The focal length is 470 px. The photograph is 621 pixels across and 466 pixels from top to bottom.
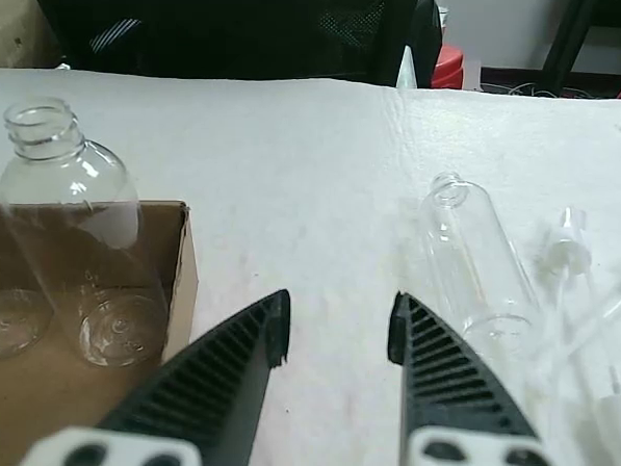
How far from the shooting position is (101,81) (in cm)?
40.6

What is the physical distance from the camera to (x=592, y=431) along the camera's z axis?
0.20 meters

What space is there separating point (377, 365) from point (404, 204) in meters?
0.12

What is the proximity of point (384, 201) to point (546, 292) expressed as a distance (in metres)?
0.11

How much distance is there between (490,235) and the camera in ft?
0.95

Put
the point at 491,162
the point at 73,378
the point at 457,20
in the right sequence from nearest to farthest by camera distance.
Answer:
the point at 73,378, the point at 491,162, the point at 457,20

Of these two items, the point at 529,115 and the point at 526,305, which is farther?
the point at 529,115

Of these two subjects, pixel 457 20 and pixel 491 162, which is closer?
pixel 491 162

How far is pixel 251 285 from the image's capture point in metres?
0.25

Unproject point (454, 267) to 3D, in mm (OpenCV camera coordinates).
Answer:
(82, 20, 268)

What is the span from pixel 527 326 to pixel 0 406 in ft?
0.81

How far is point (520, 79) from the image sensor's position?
6.165ft

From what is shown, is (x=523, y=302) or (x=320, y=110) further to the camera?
(x=320, y=110)

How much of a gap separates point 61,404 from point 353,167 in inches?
8.87

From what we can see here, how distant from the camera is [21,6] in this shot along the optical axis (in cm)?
104.3

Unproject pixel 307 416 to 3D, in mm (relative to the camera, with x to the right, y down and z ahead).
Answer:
(-1, 78, 199)

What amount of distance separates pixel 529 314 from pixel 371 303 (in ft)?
0.27

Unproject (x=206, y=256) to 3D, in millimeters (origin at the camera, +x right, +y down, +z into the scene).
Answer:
(-58, 13, 263)

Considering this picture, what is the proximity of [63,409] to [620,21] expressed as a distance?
81.19 inches

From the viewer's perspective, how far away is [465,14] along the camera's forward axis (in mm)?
1745

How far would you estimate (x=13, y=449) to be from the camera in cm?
18.5

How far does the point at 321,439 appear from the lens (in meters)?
0.19

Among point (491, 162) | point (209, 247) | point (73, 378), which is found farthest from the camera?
point (491, 162)
